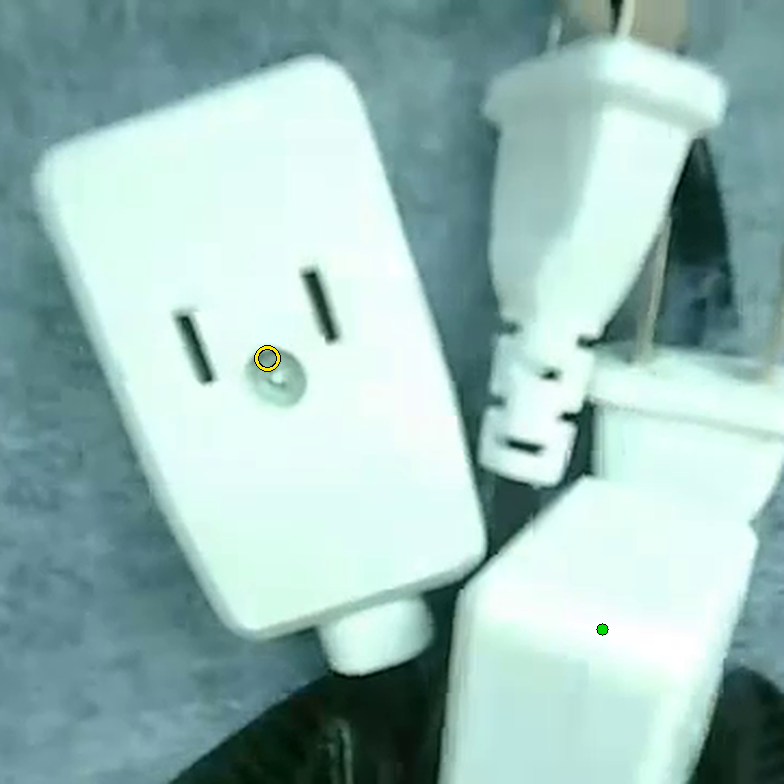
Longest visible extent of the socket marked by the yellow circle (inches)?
2.2

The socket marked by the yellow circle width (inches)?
1.2

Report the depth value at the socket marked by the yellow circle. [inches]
3.5

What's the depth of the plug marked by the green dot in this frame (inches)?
3.1

